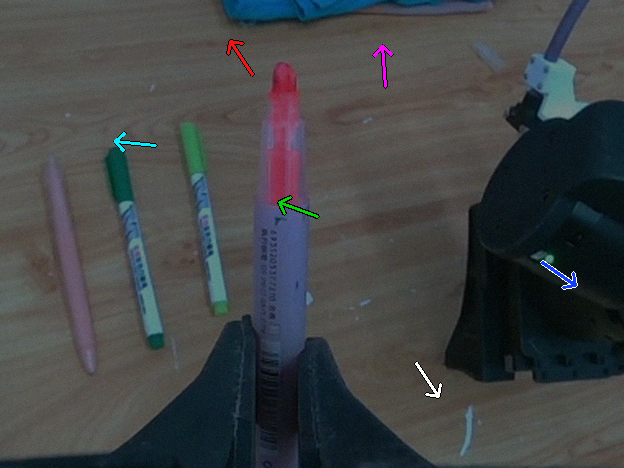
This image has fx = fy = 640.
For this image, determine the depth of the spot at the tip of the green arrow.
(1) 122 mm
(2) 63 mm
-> 1
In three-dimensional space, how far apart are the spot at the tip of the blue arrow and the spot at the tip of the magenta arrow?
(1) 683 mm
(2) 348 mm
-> 2
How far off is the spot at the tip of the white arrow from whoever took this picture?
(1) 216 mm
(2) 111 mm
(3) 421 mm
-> 3
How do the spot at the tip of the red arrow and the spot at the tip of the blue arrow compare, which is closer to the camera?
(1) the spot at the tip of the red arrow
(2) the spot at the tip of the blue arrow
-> 2
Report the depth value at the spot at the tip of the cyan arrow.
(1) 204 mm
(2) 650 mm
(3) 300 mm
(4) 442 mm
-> 4
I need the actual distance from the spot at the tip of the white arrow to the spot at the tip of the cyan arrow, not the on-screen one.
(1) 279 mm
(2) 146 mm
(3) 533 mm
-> 1
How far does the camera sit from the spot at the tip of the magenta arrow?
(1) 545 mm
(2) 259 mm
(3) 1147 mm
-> 1
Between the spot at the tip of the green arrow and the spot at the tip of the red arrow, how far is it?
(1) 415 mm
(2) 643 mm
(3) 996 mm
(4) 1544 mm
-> 1
